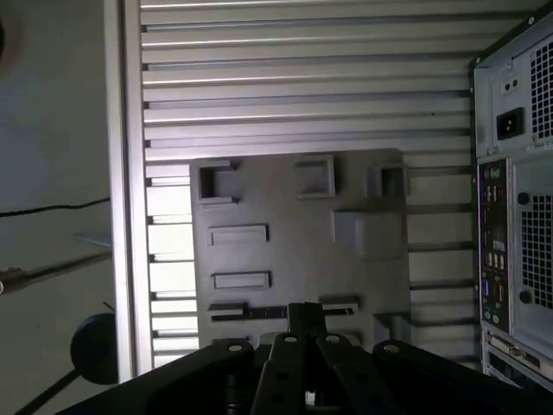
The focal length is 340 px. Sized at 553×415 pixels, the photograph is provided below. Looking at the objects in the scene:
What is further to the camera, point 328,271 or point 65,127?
point 65,127

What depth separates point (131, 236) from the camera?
35.6 cm

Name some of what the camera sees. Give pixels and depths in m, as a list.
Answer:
- ram (260,312): 0.342 m
- tray (286,198): 0.344 m

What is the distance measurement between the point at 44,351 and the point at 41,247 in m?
0.37

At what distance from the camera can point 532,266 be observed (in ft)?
0.88

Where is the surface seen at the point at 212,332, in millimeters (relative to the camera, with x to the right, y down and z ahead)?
(-65, 122, 342)

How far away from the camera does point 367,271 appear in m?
0.34

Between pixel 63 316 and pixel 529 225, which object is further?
pixel 63 316

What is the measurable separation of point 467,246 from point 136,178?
352 millimetres

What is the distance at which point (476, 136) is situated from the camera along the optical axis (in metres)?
0.34

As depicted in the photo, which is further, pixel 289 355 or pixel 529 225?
pixel 529 225

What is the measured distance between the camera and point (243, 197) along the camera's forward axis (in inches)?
13.56

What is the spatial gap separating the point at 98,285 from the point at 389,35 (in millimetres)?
1190

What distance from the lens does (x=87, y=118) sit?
1.17m

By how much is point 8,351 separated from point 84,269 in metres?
0.40

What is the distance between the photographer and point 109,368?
113.6 cm

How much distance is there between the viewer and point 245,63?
352 millimetres

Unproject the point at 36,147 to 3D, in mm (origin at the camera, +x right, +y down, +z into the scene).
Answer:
(-836, -221, 1174)
